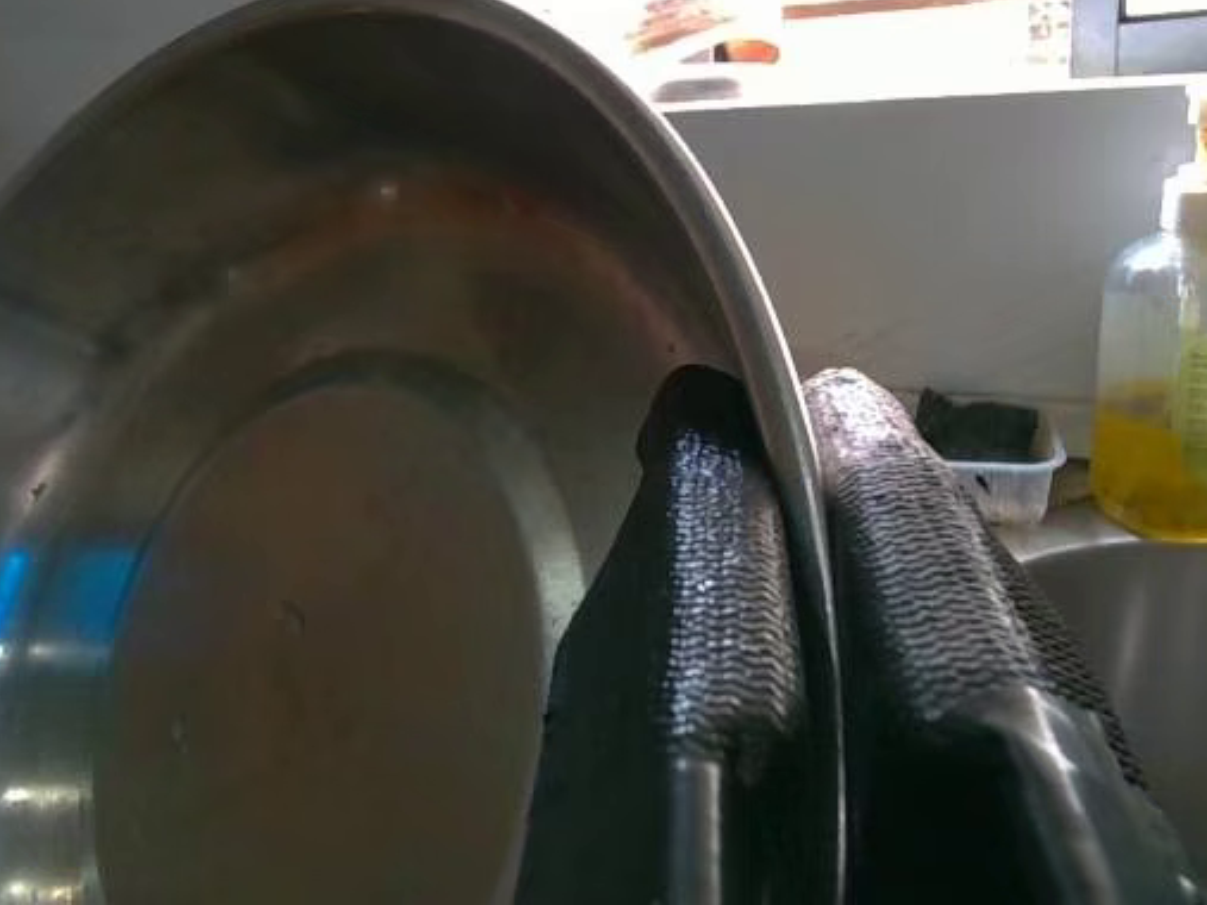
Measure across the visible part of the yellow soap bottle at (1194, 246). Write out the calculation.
Real span ≈ 19.7 cm
Edge pixels: (1175, 540), (1205, 86)
Apparent span = √((1205 - 1175)² + (540 - 86)²) = 455 px
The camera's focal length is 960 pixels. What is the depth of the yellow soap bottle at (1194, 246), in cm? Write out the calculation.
Distance = focal length × real span / apparent span = 960 × 19.7 / 455 = 41.6 cm
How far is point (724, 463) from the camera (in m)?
0.07
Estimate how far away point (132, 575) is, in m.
0.17
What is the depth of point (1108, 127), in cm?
45.6
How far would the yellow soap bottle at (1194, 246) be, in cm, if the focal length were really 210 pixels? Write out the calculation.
Distance = focal length × real span / apparent span = 210 × 19.7 / 455 = 9.1 cm
